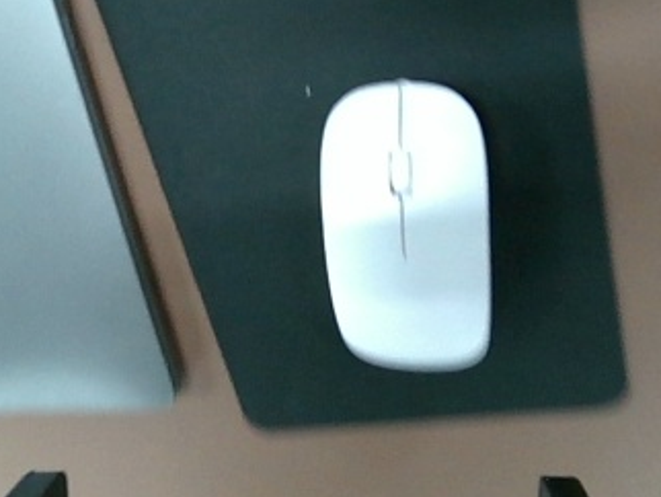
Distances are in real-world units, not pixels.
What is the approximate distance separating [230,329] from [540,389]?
0.13 metres

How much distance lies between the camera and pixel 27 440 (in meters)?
0.39

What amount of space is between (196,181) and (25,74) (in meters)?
0.07

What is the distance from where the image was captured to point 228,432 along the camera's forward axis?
36.2cm

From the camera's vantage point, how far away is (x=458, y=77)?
26.3 centimetres

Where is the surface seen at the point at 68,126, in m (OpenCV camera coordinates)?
(-0.096, -0.045, 0.292)

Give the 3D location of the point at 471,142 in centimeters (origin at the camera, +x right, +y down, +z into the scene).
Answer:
(4.7, -3.6, 26.4)

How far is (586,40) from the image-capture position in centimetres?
24.9

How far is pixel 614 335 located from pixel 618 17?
0.12 m

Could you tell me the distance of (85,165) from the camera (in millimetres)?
299

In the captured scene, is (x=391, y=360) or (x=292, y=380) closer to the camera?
(x=391, y=360)

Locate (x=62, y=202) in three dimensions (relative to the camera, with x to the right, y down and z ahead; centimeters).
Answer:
(-10.3, -1.8, 30.8)

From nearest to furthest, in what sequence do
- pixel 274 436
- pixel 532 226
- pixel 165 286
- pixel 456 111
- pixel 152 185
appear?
pixel 456 111, pixel 532 226, pixel 152 185, pixel 165 286, pixel 274 436

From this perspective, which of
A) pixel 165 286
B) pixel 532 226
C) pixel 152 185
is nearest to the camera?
pixel 532 226

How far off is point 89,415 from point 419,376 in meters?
0.16

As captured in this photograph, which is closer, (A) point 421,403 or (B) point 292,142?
(B) point 292,142

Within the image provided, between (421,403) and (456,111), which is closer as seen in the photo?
(456,111)

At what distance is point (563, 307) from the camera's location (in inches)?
11.64

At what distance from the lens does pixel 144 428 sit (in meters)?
0.37

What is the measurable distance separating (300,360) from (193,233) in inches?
2.72

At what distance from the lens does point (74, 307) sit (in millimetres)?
331

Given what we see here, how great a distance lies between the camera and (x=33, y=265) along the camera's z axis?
326 millimetres

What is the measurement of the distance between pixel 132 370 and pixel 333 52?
6.39 inches
